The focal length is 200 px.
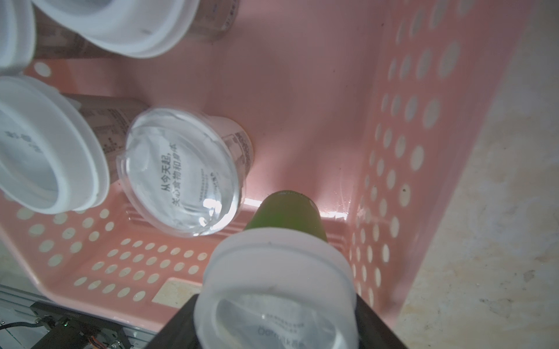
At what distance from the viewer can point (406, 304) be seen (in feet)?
0.647

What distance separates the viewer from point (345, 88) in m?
0.126

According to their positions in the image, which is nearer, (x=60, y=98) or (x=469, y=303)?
(x=60, y=98)

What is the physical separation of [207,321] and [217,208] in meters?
0.058

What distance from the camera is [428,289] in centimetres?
18.3

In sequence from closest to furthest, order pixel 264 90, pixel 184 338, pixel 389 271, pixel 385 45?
1. pixel 184 338
2. pixel 389 271
3. pixel 385 45
4. pixel 264 90

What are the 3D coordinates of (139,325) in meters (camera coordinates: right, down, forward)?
(-0.100, 0.096, 0.143)

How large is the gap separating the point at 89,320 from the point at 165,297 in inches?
12.57

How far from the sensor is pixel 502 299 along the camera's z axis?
0.170 m

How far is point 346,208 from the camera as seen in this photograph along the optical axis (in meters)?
0.162

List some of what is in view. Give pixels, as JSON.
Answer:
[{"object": "clear-topped cup", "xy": [182, 175]}, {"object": "seventh yogurt", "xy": [286, 216]}]

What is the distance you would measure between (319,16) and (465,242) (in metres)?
0.190

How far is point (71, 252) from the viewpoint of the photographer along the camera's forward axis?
16.4 centimetres

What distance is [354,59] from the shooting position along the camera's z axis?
119 millimetres

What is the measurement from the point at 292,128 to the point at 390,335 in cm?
11.9

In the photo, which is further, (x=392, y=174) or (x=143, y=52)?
(x=392, y=174)

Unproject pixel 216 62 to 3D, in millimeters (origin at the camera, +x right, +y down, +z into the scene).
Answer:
(-42, -79, 137)

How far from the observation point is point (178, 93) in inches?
6.00
